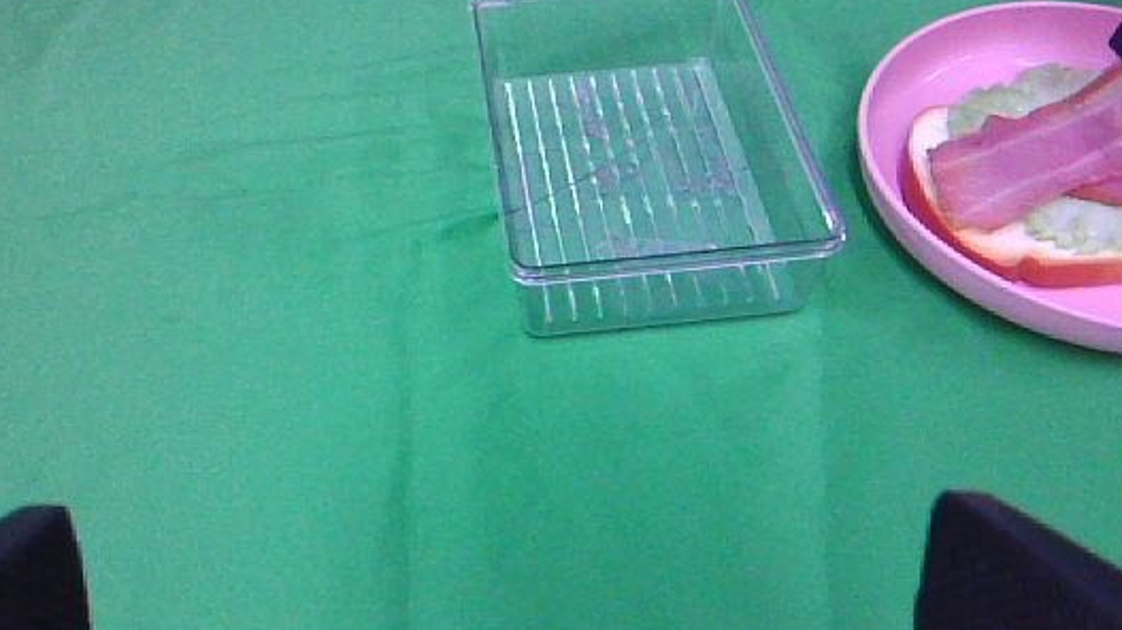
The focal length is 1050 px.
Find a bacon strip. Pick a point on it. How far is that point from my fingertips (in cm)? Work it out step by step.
Where the fingertips would meet: pixel (499, 572), depth ≈ 12.1 cm
Bacon strip: pixel (1097, 135), depth ≈ 46.0 cm
Ahead = object depth − fingertip depth = 46.0 − 12.1 = 33.9 cm
Right of the fingertips ≈ 25.9 cm
Down from the fingertips ≈ -10.1 cm
Total distance = √(ahead² + right² + down²) = √(33.9² + 25.9² + (-10.1)²) = 43.8 cm
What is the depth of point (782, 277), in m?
0.43
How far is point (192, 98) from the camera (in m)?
0.55
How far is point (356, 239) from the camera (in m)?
0.48
